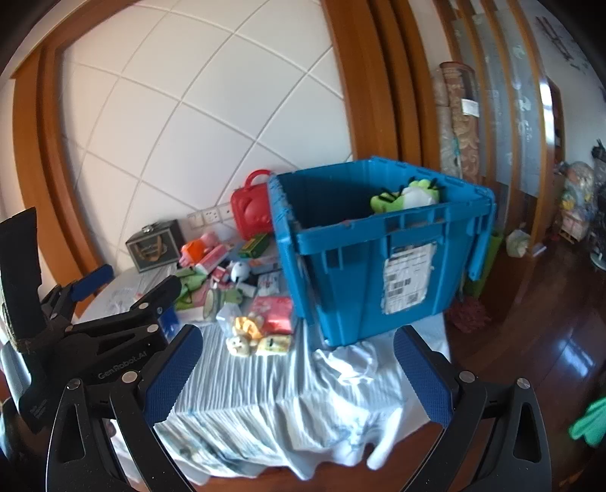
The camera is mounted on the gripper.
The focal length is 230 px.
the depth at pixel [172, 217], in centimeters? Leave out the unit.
100.2
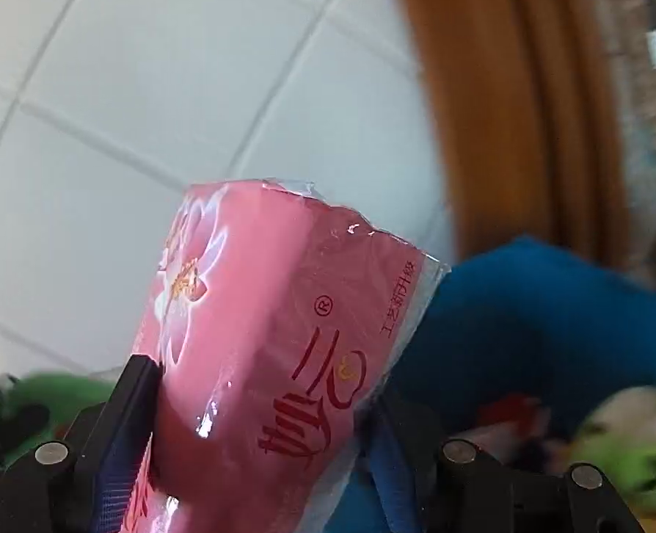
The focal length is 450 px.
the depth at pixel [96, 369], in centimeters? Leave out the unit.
77.6
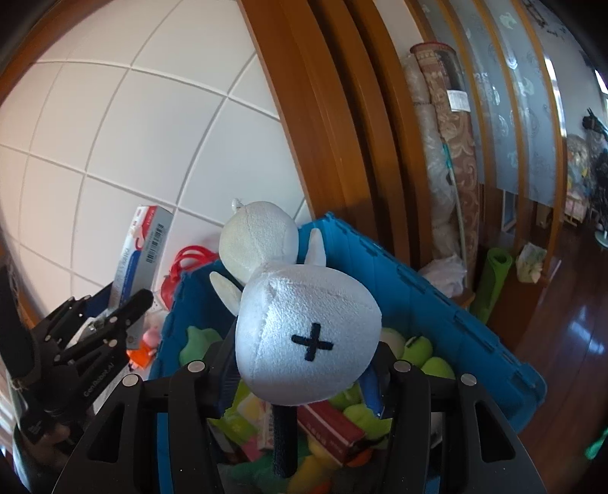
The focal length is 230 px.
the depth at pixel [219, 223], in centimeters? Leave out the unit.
77.9
